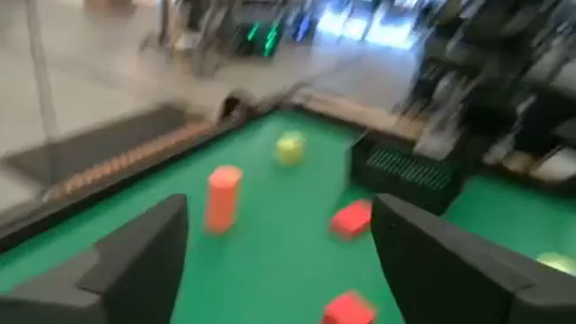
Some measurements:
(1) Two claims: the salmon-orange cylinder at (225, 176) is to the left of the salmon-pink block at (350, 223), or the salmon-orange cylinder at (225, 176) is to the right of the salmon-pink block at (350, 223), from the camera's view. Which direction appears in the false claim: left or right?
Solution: right
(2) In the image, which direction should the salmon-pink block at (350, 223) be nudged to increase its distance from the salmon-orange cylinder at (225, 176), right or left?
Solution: right
